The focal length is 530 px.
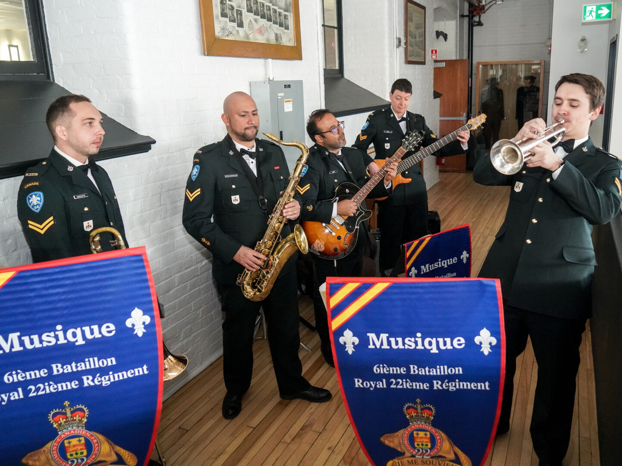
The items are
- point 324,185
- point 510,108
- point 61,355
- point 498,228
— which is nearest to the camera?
point 61,355

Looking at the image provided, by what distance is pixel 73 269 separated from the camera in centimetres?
150

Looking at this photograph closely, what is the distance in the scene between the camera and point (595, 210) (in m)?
2.02

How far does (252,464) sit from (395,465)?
3.75ft

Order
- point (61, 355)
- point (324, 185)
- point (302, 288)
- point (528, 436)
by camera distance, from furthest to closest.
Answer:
1. point (302, 288)
2. point (324, 185)
3. point (528, 436)
4. point (61, 355)

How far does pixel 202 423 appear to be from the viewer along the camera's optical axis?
2.98m

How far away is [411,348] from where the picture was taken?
159 cm

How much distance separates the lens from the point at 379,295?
5.13ft

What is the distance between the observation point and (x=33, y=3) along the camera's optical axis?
302 cm

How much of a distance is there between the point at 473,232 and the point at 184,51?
4325 millimetres

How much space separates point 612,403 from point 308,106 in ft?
10.8

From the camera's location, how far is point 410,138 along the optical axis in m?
4.07

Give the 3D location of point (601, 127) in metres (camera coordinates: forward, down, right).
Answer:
(6.86, -1.34, 3.68)

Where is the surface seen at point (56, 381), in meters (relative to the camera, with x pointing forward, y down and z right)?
(1.54, 0.44, -0.75)

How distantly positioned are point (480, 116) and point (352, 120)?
2.33m

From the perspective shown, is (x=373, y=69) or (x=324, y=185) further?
(x=373, y=69)

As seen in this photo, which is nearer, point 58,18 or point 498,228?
point 58,18

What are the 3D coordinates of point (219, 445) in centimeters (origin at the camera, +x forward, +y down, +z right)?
(278, 111, -48)

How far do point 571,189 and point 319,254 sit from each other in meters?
1.70

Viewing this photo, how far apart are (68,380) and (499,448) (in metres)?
2.08

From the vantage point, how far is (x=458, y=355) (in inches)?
62.0

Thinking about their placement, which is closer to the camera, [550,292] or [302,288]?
[550,292]

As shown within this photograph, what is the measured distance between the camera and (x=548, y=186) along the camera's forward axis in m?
2.21
